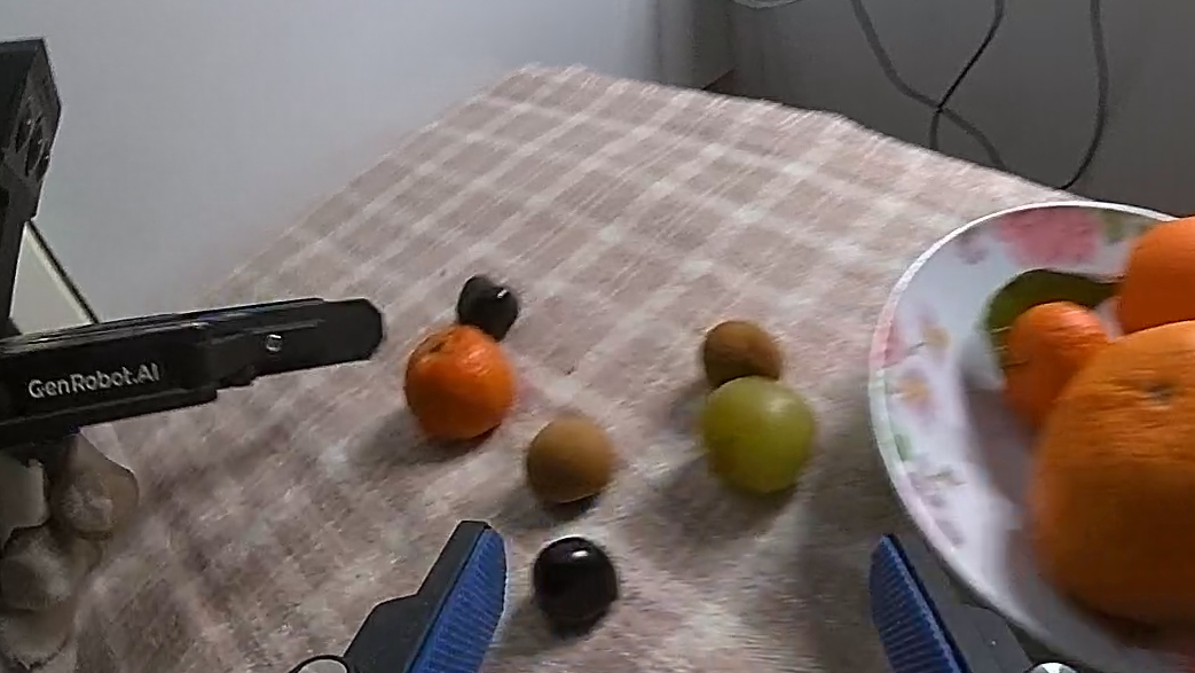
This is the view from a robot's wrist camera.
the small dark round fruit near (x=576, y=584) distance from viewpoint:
174 mm.
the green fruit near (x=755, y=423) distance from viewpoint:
194 mm.
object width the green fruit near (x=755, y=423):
33 mm.
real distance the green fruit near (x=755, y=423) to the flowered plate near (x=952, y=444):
56 mm.
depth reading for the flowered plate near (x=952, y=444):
185 mm.
